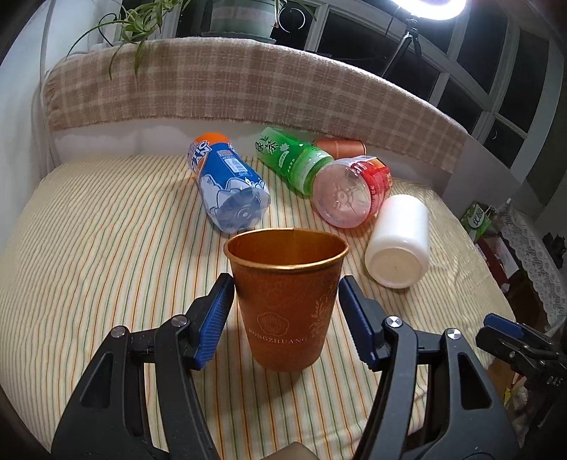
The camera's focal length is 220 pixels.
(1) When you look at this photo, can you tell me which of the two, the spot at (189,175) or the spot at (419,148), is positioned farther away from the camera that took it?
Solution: spot at (419,148)
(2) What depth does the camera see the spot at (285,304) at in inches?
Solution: 4.0
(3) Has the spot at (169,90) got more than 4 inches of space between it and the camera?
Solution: yes
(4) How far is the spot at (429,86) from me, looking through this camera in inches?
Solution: 39.2
